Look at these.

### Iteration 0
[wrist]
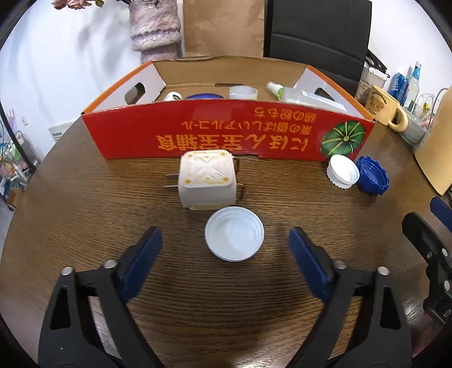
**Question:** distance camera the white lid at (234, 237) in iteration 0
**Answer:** approximately 0.112 meters

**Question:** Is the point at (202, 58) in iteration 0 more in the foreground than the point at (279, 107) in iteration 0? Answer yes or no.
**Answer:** no


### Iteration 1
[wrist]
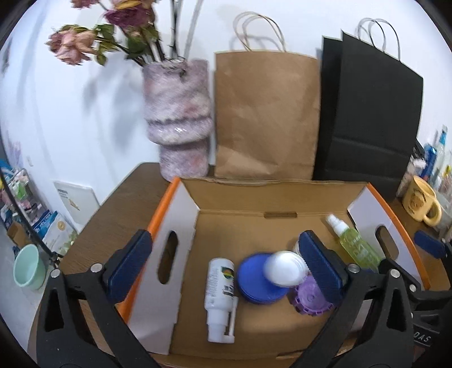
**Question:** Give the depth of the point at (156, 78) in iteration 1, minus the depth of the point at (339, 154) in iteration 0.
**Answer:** 0.053 meters

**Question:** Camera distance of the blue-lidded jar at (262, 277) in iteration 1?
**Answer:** approximately 0.168 meters

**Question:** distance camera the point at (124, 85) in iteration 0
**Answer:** approximately 0.197 meters

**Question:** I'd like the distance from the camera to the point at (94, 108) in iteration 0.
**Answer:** approximately 0.143 meters

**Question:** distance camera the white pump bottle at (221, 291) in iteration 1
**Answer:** approximately 0.145 meters

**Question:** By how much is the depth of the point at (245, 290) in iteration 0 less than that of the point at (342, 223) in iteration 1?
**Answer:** 0.113 meters

